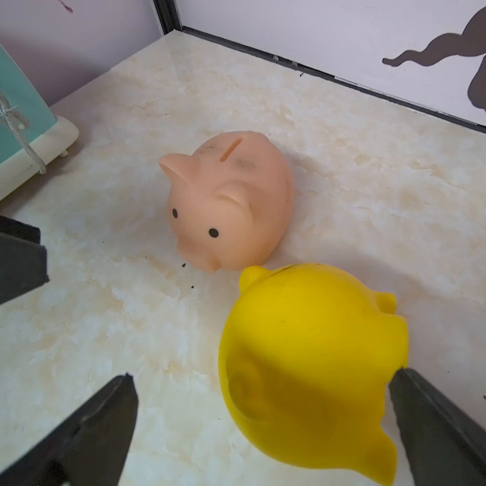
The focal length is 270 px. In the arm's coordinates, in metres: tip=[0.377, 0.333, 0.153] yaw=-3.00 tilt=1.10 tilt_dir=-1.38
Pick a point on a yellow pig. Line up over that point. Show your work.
Yellow pig: pixel (316, 343)
Going straight down, the gripper lands at: (272, 403)
Error right in the picture ≈ 0.021 m
Error up in the picture ≈ 0.022 m
Picture right, in the arm's axes = (cos(yaw), sin(yaw)) = (cos(-3.00), sin(-3.00)) = (-0.990, -0.141)
Picture up, in the arm's axes = (-sin(yaw), cos(yaw)) = (0.141, -0.990)
Move = error right × picture right + error up × picture up = 0.021 × (-0.990, -0.141) + 0.022 × (0.141, -0.990) = (-0.018, -0.025) m
Goal = tip + move = (0.377, 0.333) + (-0.018, -0.025) = (0.359, 0.308) m
Length of the move = √((-0.018)² + (-0.025)²) = 0.031 m
Lined up before moving (within 0.02 m)? 0.031 ≥ 0.02, so no
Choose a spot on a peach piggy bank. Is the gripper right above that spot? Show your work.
Peach piggy bank: pixel (230, 208)
Going straight down, the gripper lands at: (272, 403)
Error right in the picture ≈ -0.030 m
Error up in the picture ≈ 0.112 m
Picture right, in the arm's axes = (cos(yaw), sin(yaw)) = (cos(-3.00), sin(-3.00)) = (-0.990, -0.141)
Picture up, in the arm's axes = (-sin(yaw), cos(yaw)) = (0.141, -0.990)
Move = error right × picture right + error up × picture up = -0.030 × (-0.990, -0.141) + 0.112 × (0.141, -0.990) = (0.045, -0.107) m
Goal = tip + move = (0.377, 0.333) + (0.045, -0.107) = (0.422, 0.226) m
Length of the move = √(0.045² + (-0.107)²) = 0.116 m
Lined up (within 0.02 m)? 0.116 ≥ 0.02, so no
